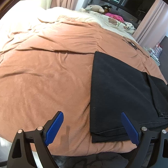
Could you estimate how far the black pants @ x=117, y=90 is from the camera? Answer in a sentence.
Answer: I'd say 19.2 centimeters.
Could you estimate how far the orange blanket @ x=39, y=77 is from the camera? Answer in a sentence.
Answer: I'd say 18.5 centimeters.
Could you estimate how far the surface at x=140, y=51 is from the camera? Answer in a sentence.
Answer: I'd say 58.0 centimeters.
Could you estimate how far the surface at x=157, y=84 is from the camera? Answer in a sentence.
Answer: I'd say 26.8 centimeters.
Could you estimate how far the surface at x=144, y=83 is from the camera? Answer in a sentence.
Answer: I'd say 25.0 centimeters.
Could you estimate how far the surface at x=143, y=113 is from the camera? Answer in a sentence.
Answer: I'd say 16.3 centimeters.
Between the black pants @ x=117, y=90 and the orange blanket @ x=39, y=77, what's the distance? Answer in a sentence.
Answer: I'd say 20.8 centimeters.
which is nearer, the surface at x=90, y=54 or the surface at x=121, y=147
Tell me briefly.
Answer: The surface at x=121, y=147, it seems.
